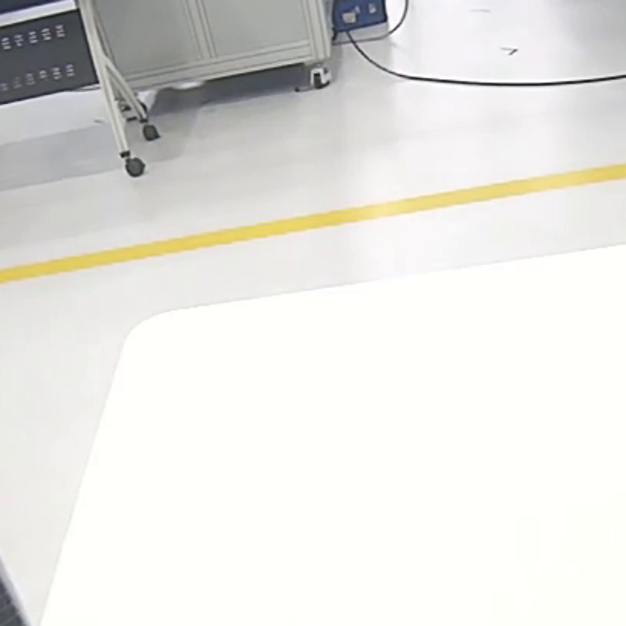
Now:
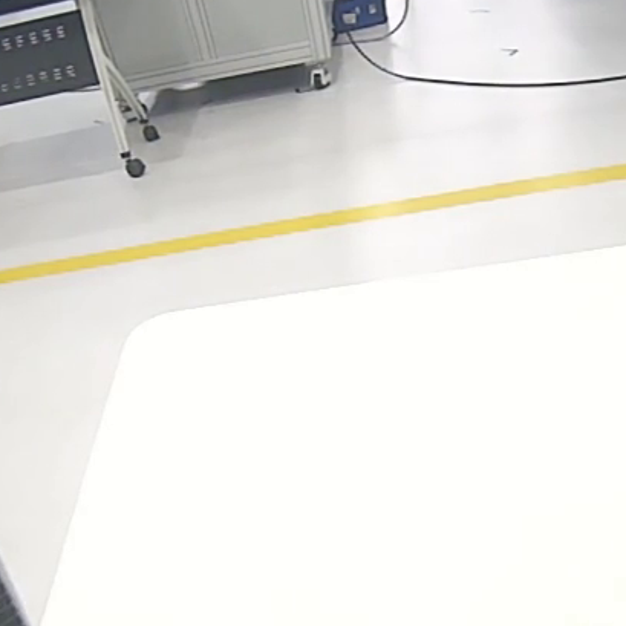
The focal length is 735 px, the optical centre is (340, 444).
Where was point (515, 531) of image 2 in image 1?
[516, 531]
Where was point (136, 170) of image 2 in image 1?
[136, 169]
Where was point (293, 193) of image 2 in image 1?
[292, 192]
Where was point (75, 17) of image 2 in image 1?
[74, 16]
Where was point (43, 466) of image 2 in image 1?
[43, 465]
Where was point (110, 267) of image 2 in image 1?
[110, 266]
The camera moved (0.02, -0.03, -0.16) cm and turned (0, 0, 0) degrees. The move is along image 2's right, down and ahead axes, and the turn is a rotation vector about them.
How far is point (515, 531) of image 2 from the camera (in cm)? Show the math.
Same point in image 1: (516, 531)
Lens distortion: small
Without the rotation = (516, 531) rotated by (0, 0, 0) degrees = (516, 531)
Shift in x = 516 - 515 = 1 px, too small to triangulate
Estimated depth ≈ 34.2 cm
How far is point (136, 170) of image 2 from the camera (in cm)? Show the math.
Same point in image 1: (136, 169)
Lens distortion: small
Without the rotation = (136, 169) rotated by (0, 0, 0) degrees = (136, 169)
Shift in y = 169 - 170 = -1 px, too small to triangulate
Estimated depth ≈ 237.4 cm
